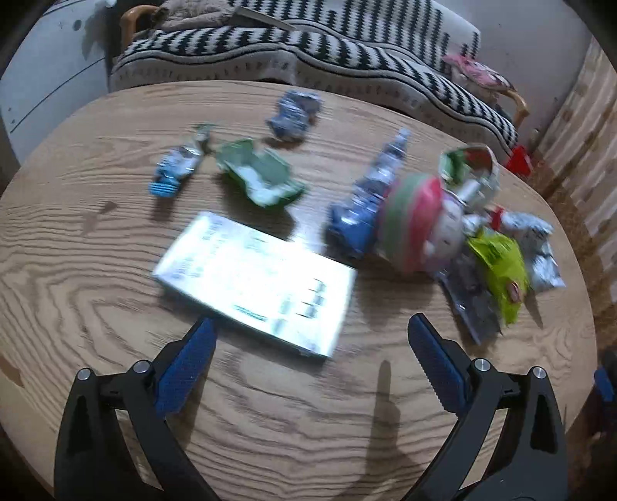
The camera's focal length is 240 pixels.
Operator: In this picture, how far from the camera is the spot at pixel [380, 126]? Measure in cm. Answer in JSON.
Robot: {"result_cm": 28}
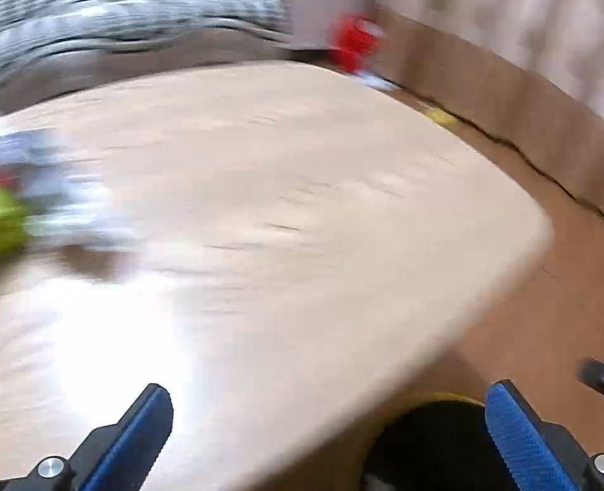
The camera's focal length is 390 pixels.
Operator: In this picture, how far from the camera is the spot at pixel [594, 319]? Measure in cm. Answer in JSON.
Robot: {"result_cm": 94}
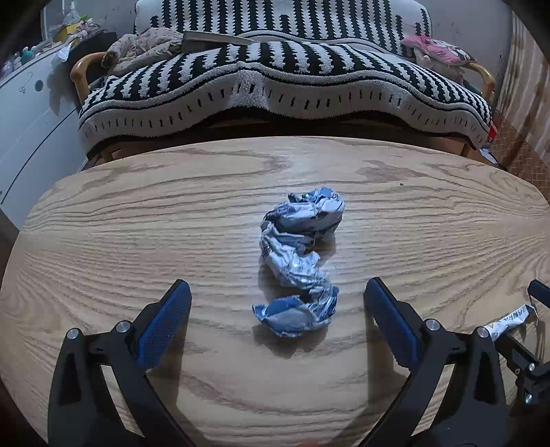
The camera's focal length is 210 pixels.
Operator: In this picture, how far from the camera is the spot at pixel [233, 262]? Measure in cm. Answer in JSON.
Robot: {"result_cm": 13}
